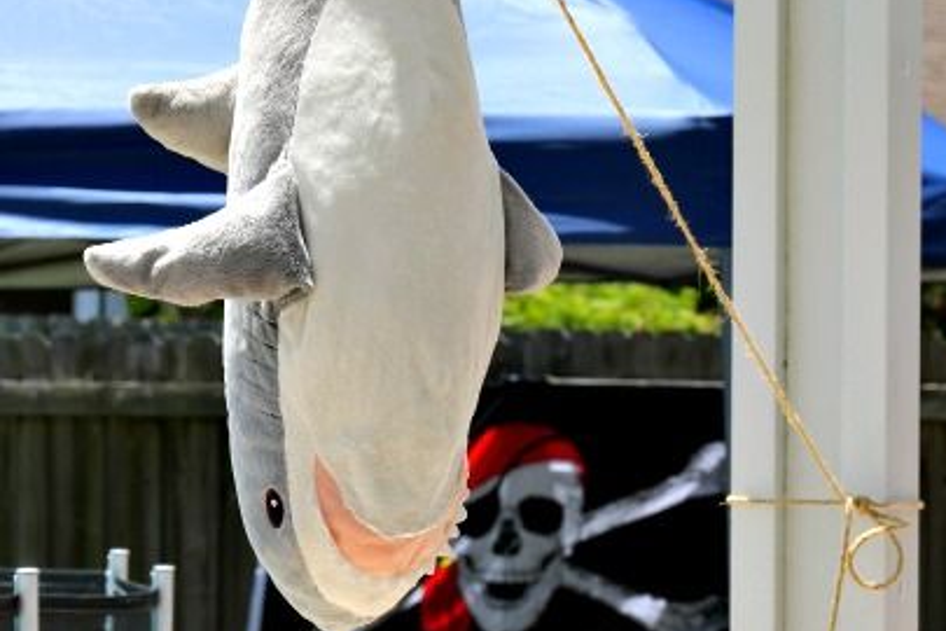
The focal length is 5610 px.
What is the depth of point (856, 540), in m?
5.934
